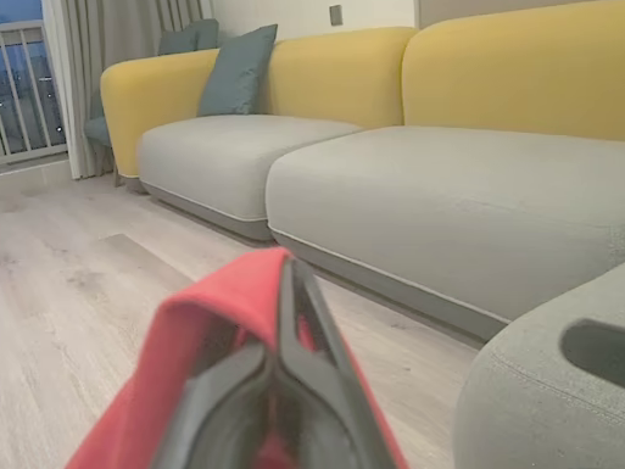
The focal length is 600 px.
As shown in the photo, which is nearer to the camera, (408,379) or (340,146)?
(408,379)

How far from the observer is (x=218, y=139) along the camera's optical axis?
7.599ft

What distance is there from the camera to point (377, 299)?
1.63 m

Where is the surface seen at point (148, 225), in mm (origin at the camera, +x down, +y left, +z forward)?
(-38, 722, 2568)

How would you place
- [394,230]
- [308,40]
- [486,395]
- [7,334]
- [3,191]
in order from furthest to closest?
1. [3,191]
2. [308,40]
3. [7,334]
4. [394,230]
5. [486,395]

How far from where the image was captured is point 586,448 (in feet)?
1.91

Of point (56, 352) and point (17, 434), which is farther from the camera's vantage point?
point (56, 352)

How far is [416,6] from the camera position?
254.4 centimetres

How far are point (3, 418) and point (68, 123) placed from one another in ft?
9.55

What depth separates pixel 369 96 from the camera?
7.526 feet

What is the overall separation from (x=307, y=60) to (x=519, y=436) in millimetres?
2206

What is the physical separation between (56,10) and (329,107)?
7.215 feet

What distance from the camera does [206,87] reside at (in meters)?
3.10

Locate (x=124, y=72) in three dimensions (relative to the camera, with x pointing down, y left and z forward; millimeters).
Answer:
(-839, 976, 3005)

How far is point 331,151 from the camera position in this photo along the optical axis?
1.77 meters

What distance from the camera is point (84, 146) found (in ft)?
12.54

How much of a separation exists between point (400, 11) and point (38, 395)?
212.4 centimetres

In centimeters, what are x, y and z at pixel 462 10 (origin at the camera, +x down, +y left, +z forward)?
(-88.0, -58.2, 231.4)

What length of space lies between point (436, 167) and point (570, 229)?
0.43 meters

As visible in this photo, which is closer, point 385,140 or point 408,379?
point 408,379

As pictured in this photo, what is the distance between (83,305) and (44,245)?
812 millimetres

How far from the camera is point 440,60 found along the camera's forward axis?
201.3 cm

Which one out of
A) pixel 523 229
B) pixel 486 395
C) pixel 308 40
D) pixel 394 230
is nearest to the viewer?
pixel 486 395
